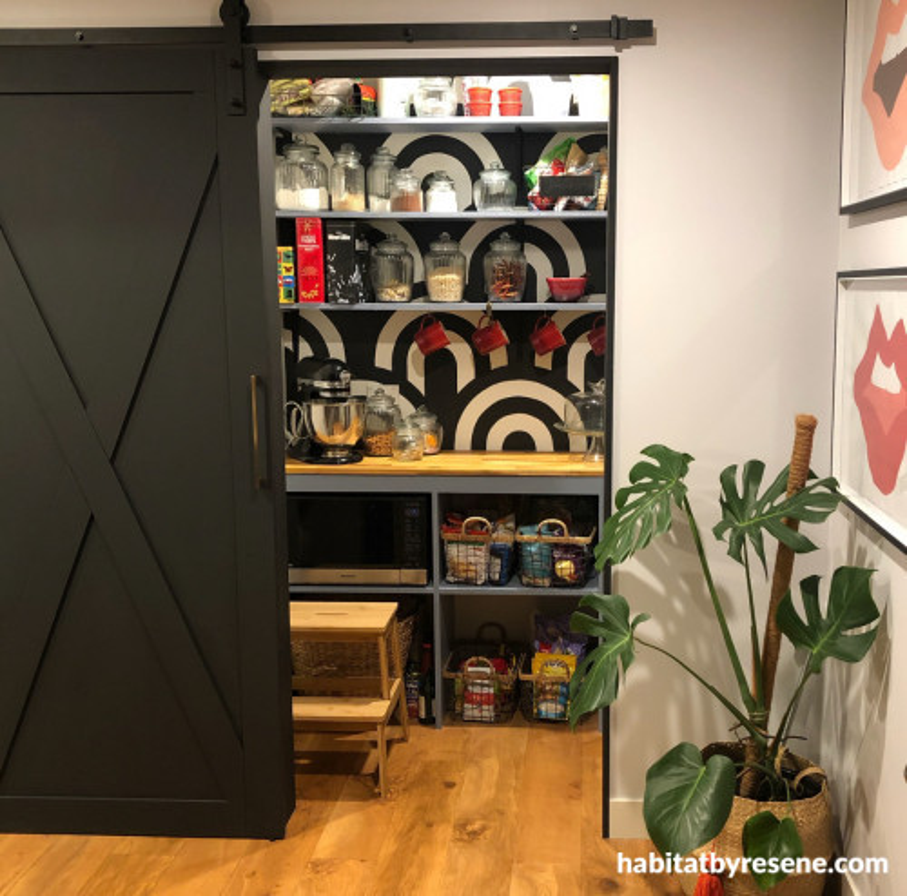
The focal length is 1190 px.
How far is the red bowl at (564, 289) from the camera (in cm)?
440.6
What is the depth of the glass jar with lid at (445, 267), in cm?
449.2
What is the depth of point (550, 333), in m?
4.60
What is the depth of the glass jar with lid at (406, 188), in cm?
440.6
